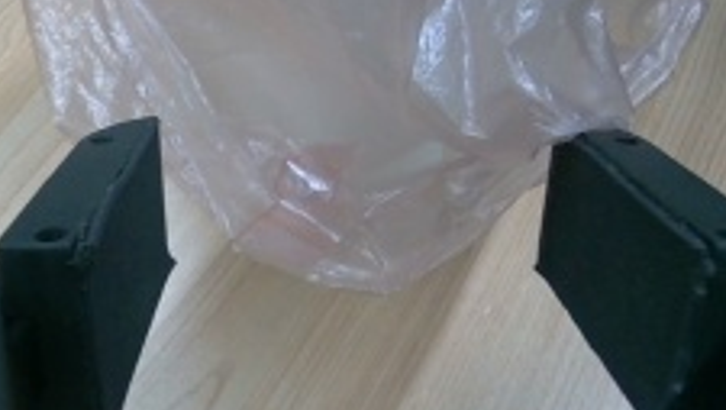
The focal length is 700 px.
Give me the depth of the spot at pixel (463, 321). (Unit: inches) 7.4 inches
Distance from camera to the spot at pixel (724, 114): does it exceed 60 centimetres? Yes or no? No
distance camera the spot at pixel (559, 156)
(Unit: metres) 0.103 metres
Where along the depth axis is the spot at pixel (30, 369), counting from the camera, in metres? 0.074 metres
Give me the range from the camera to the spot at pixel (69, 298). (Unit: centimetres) 7.3 centimetres
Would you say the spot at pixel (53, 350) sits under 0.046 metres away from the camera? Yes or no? No
